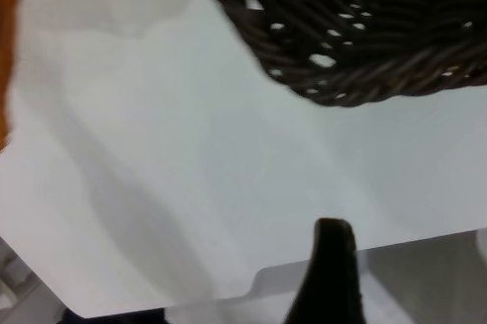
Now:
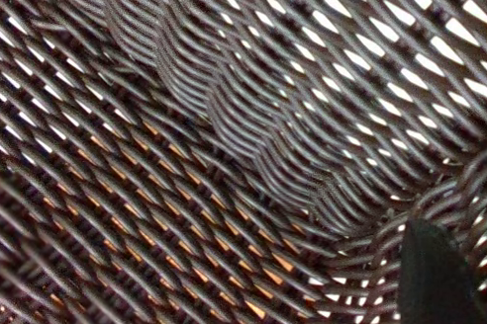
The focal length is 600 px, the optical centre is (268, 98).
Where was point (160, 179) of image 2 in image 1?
out of view
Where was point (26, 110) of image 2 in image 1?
out of view
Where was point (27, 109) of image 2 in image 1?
out of view
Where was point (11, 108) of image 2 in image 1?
out of view
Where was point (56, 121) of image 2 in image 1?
out of view
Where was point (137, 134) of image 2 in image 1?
out of view
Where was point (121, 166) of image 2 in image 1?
out of view
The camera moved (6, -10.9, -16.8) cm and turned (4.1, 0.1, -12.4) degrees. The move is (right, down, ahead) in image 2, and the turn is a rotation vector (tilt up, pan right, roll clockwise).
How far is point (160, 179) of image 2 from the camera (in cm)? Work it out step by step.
Same point in image 1: out of view, so can't triangulate
Depth by eye ~ 23.2 cm
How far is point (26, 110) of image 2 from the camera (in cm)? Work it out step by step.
Same point in image 1: out of view, so can't triangulate
Depth by eye ~ 23.5 cm
